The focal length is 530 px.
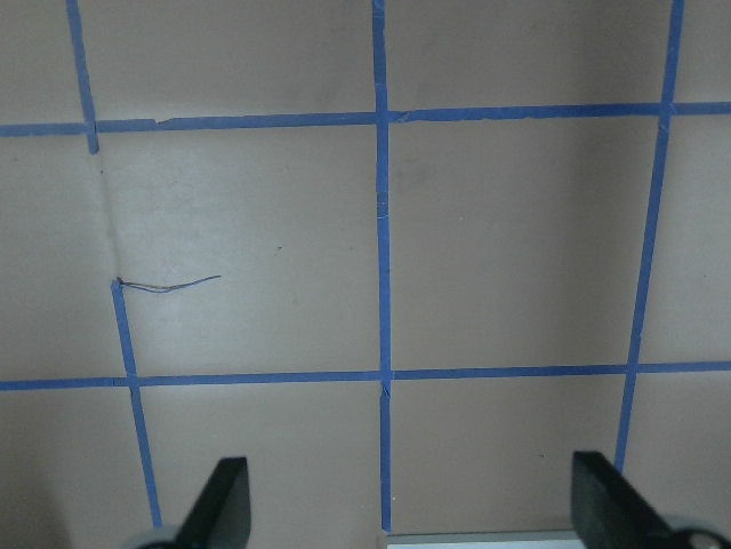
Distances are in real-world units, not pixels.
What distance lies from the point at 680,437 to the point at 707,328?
0.120 m

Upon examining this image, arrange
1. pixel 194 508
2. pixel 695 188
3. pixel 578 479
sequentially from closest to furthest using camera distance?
1. pixel 194 508
2. pixel 578 479
3. pixel 695 188

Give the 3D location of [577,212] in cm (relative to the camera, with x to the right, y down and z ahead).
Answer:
(18.5, -5.5, 47.1)

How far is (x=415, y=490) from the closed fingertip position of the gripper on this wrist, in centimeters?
43.4

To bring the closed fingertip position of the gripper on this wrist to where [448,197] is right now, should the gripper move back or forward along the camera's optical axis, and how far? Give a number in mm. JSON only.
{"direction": "forward", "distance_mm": 307}

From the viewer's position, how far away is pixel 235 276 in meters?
0.488

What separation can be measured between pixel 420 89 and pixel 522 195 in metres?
0.127

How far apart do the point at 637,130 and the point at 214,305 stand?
405 millimetres

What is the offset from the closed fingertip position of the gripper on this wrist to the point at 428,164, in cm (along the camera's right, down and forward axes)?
(4.1, -15.3, 29.8)

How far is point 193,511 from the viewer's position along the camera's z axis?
11.6cm

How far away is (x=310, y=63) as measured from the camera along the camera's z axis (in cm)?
43.4

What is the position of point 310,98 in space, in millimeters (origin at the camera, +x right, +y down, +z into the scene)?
(-48, -146, 442)

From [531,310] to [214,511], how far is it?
426mm

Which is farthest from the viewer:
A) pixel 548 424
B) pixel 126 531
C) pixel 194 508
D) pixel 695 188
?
pixel 126 531

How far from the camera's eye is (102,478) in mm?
555

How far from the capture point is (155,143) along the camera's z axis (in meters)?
0.453

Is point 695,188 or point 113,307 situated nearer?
point 695,188

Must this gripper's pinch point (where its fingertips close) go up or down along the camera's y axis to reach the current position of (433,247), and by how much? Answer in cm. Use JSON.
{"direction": "up", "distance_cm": 8.2}

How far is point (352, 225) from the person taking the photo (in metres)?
0.475

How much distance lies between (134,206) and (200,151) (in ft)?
0.258

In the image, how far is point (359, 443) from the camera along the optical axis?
541mm

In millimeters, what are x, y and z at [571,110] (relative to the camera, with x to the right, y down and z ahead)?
(171, -138, 445)

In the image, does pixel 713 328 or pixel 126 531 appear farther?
pixel 126 531

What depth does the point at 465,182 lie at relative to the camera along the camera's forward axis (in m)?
0.463

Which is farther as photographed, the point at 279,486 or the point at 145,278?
the point at 279,486

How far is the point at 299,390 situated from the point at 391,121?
0.269m

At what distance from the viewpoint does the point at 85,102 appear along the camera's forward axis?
443mm
